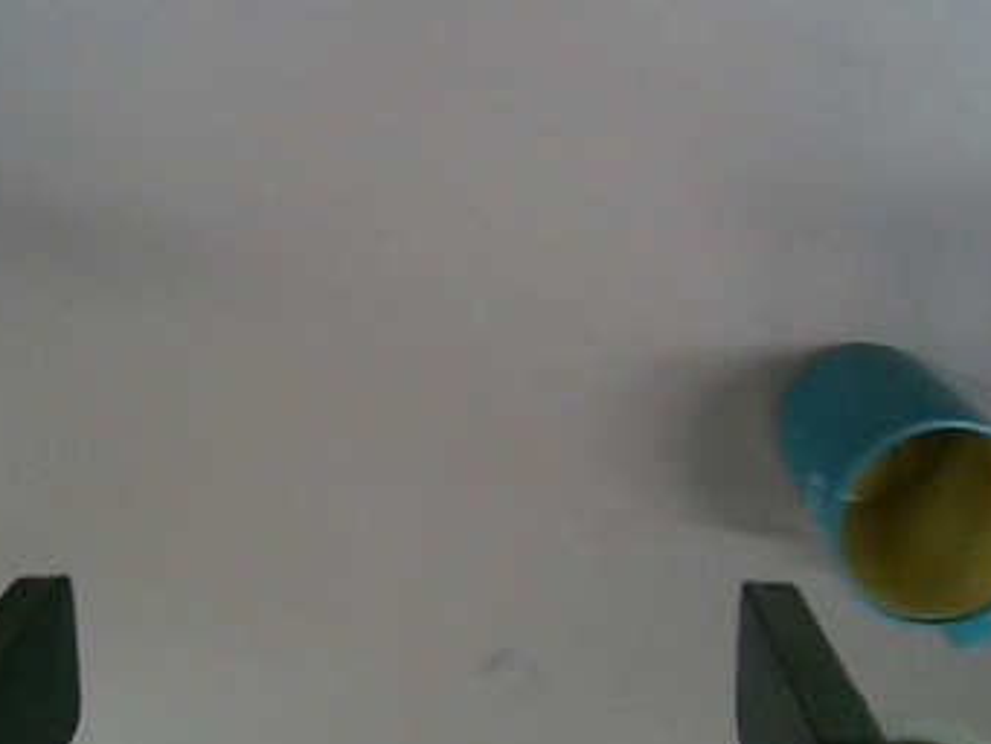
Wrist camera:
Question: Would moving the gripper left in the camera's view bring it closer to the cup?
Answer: no

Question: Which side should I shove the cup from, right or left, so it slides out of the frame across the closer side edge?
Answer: left

